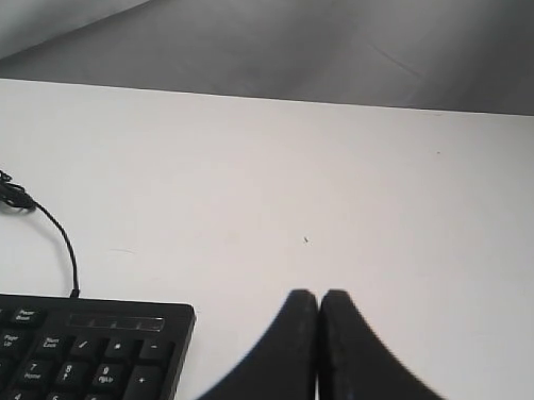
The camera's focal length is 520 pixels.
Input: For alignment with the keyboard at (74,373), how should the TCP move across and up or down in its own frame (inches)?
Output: left 5.1; down 4.3
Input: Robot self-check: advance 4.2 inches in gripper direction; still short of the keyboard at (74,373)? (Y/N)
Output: Y
